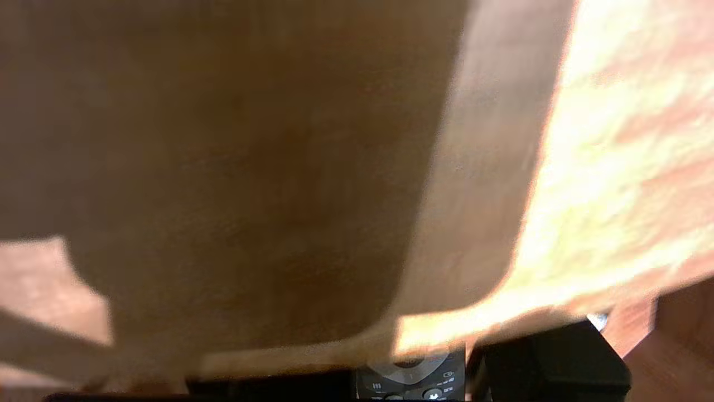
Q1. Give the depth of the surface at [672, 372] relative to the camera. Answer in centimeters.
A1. roughly 19.1 cm

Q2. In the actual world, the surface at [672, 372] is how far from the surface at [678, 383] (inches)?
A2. roughly 0.2 in

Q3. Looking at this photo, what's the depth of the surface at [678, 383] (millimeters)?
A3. roughly 187 mm

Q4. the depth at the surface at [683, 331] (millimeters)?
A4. roughly 193 mm

